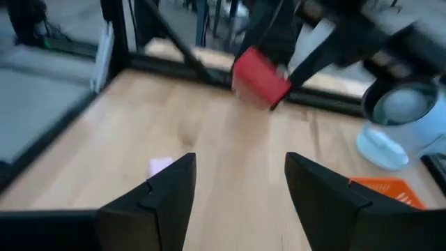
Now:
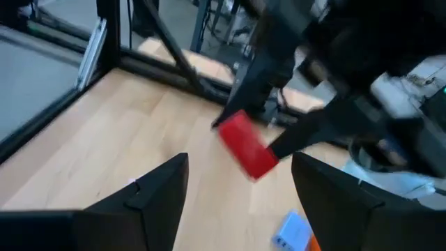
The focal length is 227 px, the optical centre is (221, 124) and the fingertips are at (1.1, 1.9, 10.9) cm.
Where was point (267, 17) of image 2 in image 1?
out of view
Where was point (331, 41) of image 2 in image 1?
out of view
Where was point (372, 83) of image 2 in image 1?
[362, 7]
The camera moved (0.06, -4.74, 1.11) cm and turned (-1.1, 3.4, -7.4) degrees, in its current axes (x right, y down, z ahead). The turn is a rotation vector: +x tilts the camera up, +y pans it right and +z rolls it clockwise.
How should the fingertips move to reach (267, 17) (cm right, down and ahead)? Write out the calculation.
In image 1: out of view, so can't triangulate
Depth ≈ 13.2 cm
Right of the camera = (x - centre x) * depth / focal length = (267 - 221) * 13.2 / 227 = 2.7 cm
Down from the camera = (y - centre y) * depth / focal length = (17 - 124) * 13.2 / 227 = -6.2 cm
Offset = (right, down, depth) - fingertips = (2.7, -6.2, 13.2) - (1.1, 1.9, 10.9) = (1.6, -8.1, 2.3) cm
Between the fingers? no
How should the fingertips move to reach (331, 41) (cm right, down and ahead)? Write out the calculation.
In image 1: out of view, so can't triangulate
Depth ≈ 13.9 cm
Right of the camera = (x - centre x) * depth / focal length = (331 - 221) * 13.9 / 227 = 6.7 cm
Down from the camera = (y - centre y) * depth / focal length = (41 - 124) * 13.9 / 227 = -5.1 cm
Offset = (right, down, depth) - fingertips = (6.7, -5.1, 13.9) - (1.1, 1.9, 10.9) = (5.6, -7.0, 3.0) cm
Between the fingers? no
